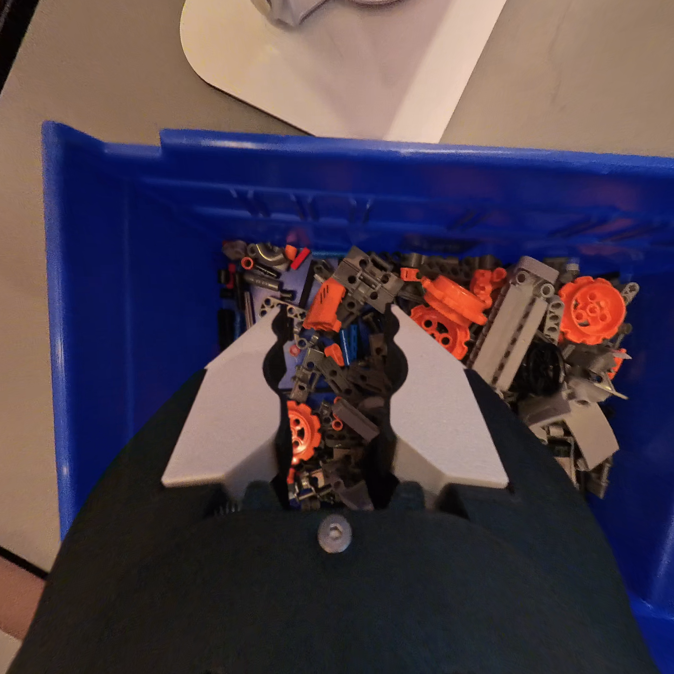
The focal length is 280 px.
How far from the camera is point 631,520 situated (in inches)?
6.61

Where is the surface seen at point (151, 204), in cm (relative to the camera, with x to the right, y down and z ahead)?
(-7.6, -5.5, 11.7)

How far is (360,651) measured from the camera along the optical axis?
3.8 cm

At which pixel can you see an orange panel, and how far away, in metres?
(324, 306), 0.163 metres

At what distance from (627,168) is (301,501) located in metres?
0.222

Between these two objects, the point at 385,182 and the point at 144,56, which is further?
the point at 144,56

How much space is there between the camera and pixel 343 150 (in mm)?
79

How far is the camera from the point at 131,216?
4.28 inches

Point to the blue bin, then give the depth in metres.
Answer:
[109,291], 0.104 metres

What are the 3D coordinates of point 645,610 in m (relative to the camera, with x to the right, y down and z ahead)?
(0.171, 0.152, 0.157)

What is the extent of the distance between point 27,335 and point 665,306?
41.1 cm

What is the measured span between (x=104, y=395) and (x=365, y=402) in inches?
4.99

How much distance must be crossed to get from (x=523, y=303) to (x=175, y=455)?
0.166 metres

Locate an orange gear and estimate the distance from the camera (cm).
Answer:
(301, 432), 18.5 cm

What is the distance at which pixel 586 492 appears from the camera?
0.637 ft

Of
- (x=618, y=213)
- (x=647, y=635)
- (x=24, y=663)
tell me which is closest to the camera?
(x=24, y=663)

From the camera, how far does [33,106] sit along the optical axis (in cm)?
17.8

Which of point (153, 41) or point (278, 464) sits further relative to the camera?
point (153, 41)

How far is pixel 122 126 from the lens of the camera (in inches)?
7.04

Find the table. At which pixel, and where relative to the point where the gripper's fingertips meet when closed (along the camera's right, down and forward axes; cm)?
(21, 182), offset (-20.6, -8.5, 3.3)

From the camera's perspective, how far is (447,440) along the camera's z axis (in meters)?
0.069
